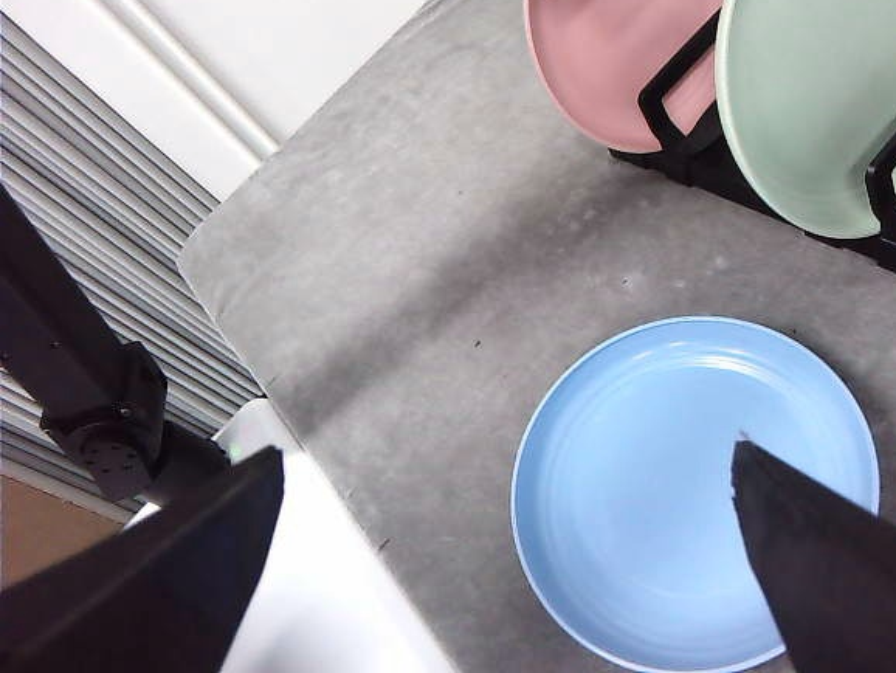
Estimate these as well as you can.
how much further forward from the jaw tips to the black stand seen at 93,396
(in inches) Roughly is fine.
Roughly 12 in ahead of the tips.
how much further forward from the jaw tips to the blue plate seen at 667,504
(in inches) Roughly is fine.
Roughly 9 in ahead of the tips.
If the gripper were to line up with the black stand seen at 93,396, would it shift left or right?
I'm going with left.
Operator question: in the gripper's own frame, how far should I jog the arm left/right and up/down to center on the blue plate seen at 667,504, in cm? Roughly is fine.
It's 9 cm right and 18 cm down.
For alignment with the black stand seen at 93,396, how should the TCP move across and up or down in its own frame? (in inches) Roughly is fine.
Move 11 in left and 6 in down.
